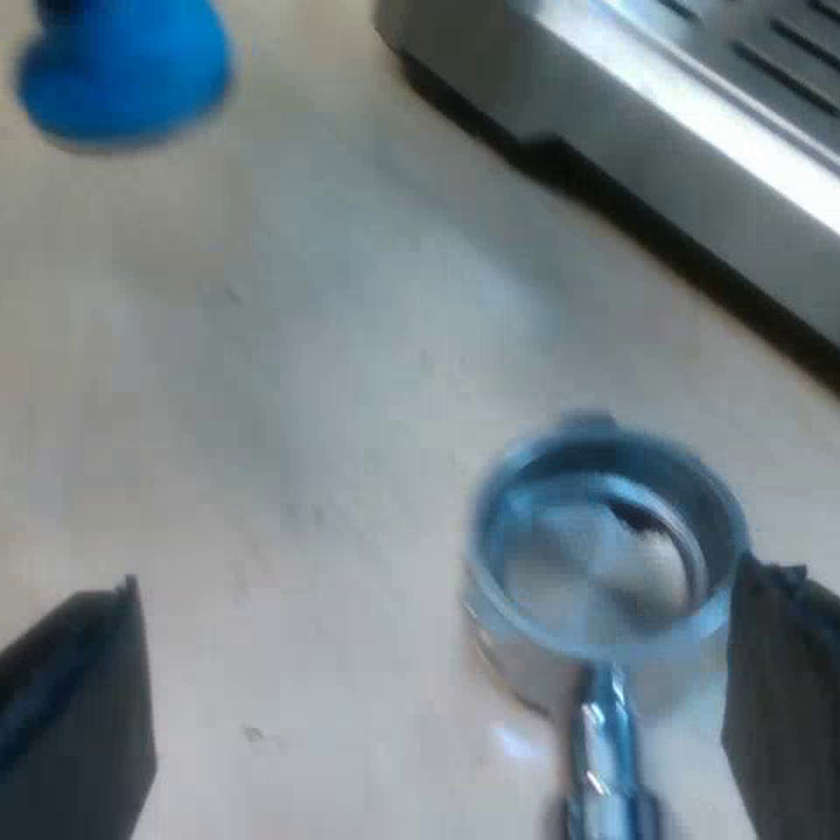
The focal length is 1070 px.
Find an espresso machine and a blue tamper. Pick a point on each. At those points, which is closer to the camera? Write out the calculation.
Espresso machine: pixel (735, 123), depth: about 27.3 cm
Blue tamper: pixel (123, 70), depth: about 23.8 cm
Comparison: 23.8 < 27.3
Closer: blue tamper
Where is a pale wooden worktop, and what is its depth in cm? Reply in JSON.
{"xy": [247, 384], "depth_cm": 29.1}
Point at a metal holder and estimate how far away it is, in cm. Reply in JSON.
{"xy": [604, 550], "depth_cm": 26.6}
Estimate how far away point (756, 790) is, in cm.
10.9
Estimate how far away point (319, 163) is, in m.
0.338
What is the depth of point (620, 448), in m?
0.242
